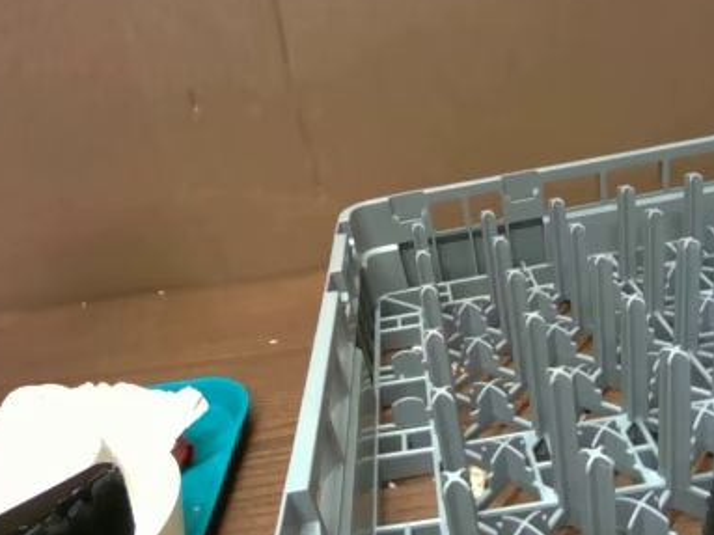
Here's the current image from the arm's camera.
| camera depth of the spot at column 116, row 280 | 27.9 in. |
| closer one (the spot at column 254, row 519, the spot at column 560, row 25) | The spot at column 254, row 519. |
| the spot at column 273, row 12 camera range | 21.9 in. |
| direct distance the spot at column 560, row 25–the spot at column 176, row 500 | 18.9 in. |
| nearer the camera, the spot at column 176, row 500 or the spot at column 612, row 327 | The spot at column 176, row 500. |
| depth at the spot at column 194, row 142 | 24.5 in. |
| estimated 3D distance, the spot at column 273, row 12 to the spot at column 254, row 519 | 16.9 in. |
